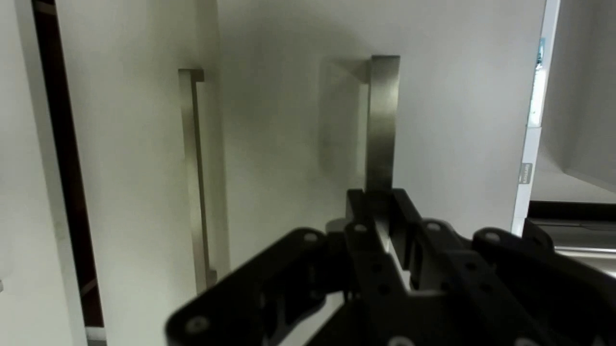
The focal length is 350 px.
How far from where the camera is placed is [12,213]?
401mm

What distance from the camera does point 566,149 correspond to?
33.88 inches

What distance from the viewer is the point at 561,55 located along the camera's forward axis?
81.6cm

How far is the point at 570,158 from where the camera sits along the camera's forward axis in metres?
0.865

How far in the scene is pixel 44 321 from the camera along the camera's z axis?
0.432m

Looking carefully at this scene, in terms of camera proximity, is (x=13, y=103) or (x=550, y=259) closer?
(x=550, y=259)

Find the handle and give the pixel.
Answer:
(383, 120)

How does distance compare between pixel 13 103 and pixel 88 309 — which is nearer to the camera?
pixel 13 103

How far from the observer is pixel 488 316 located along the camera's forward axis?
0.252 ft

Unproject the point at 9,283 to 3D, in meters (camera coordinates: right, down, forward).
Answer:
(-0.359, 0.131, 0.423)

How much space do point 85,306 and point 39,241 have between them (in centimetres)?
10.7

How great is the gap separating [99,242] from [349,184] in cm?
33.7

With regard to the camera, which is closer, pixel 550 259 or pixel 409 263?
pixel 550 259

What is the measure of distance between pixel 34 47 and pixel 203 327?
1.351 feet

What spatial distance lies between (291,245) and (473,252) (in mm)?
55

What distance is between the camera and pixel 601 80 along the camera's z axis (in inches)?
30.74

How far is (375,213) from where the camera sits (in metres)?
0.165

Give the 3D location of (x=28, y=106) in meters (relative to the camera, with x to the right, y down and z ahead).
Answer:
(-0.297, -0.072, 0.373)
